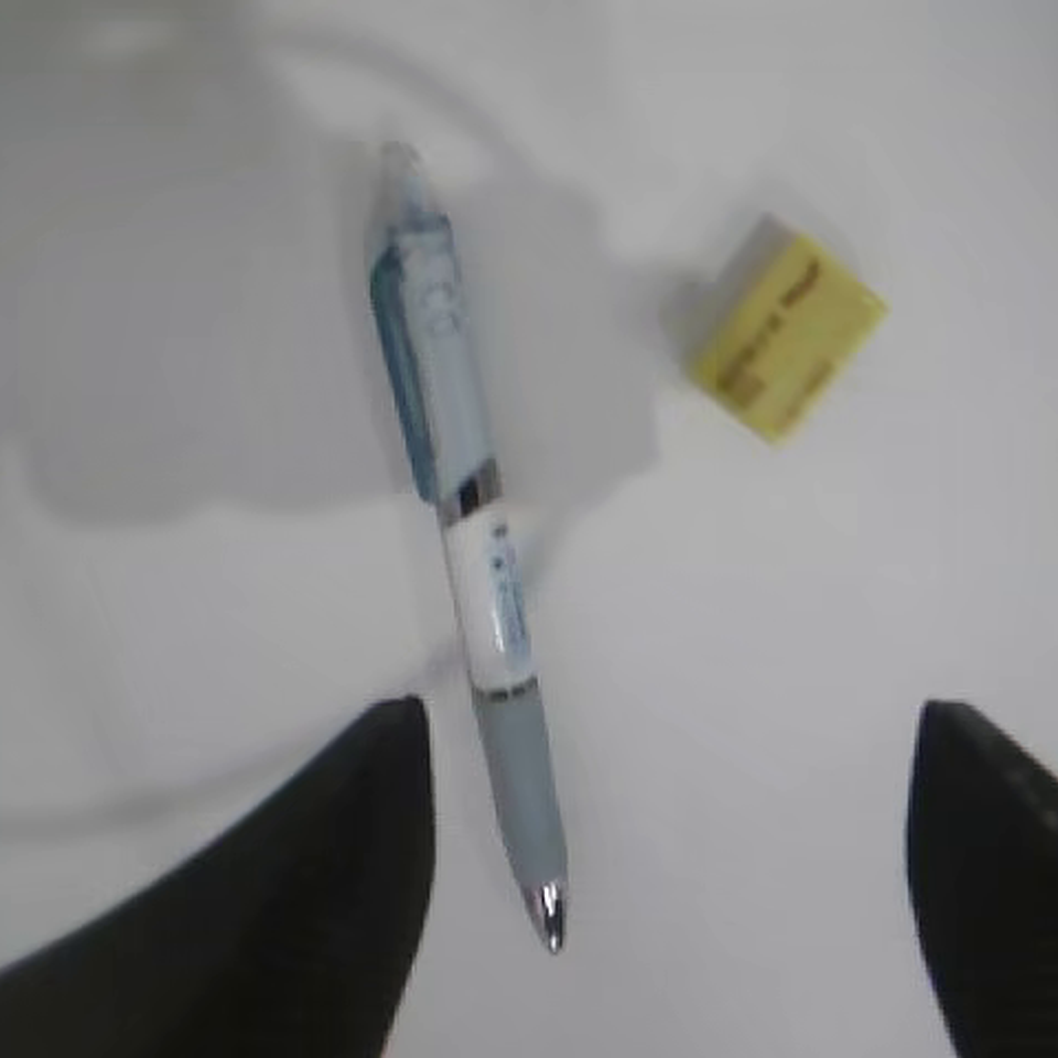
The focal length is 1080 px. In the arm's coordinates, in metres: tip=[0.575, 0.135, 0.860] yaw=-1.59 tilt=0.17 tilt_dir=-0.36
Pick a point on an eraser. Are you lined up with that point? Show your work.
Eraser: at (805, 314)
Spot straight below the gripper: (636, 569)
Gap right in the image ≈ 0.028 m
Gap up in the image ≈ 0.048 m
Image right, in the arm's axes = (cos(yaw), sin(yaw)) = (cos(-1.59), sin(-1.59)) = (-0.019, -1.000)
Image up, in the arm's axes = (-sin(yaw), cos(yaw)) = (1.000, -0.019)
Move = gap right · image right + gap up · image up = 0.028 · (-0.019, -1.000) + 0.048 · (1.000, -0.019) = (0.047, -0.029) m
New position = tip + move = (0.575, 0.135) + (0.047, -0.029) = (0.622, 0.106) m
Length of the move = √(0.047² + (-0.029)²) = 0.055 m
Lined up (within 0.02 m)? 0.055 ≥ 0.02, so no
